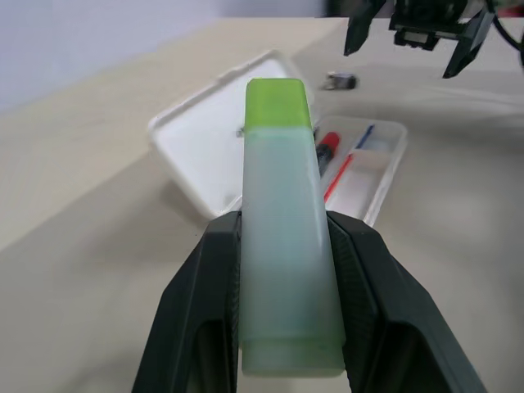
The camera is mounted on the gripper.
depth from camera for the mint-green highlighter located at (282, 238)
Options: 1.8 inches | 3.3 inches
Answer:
3.3 inches
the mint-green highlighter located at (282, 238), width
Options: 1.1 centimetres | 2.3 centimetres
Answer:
2.3 centimetres
